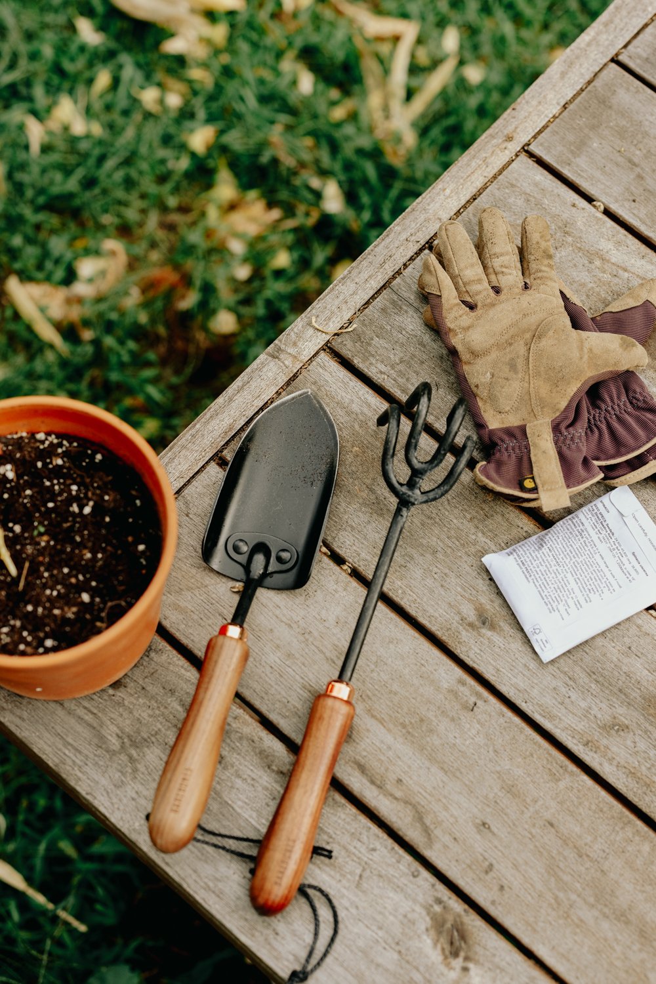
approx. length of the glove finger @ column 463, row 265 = 0.066 meters
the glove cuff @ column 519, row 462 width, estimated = 0.083 meters
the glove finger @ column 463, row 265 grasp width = 0.026 meters
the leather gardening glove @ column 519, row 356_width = 0.130 meters
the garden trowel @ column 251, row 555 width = 0.069 meters
